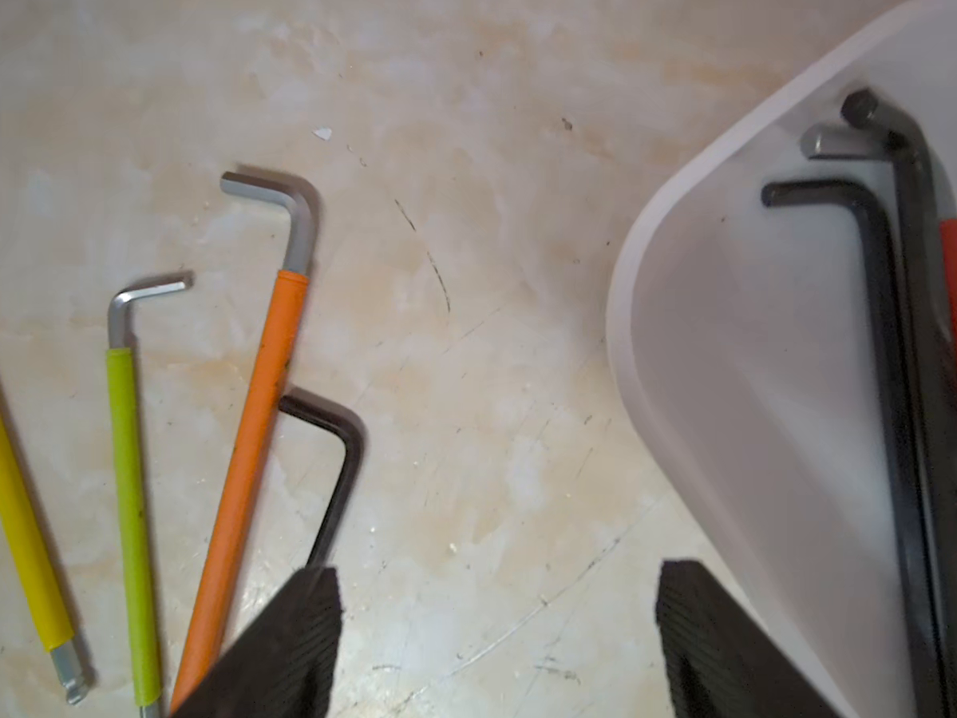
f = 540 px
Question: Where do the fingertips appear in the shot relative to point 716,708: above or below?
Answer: The fingertips appear above point 716,708 in the shot.

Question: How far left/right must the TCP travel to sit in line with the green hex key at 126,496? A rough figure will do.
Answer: Approximately 14 centimetres left.

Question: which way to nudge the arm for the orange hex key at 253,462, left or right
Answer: Pretty sure it's left.

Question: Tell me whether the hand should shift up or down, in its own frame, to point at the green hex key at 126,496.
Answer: In the gripper's own frame, pointing straight at the green hex key at 126,496 requires the gripper to move down.

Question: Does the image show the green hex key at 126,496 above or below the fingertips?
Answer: In the image, the green hex key at 126,496 is above the fingertips.

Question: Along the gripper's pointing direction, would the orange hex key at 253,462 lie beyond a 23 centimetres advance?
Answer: nope

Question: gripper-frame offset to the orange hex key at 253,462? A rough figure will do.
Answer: The gripper should go 9 centimetres left, 5 centimetres down and 9 centimetres forward.

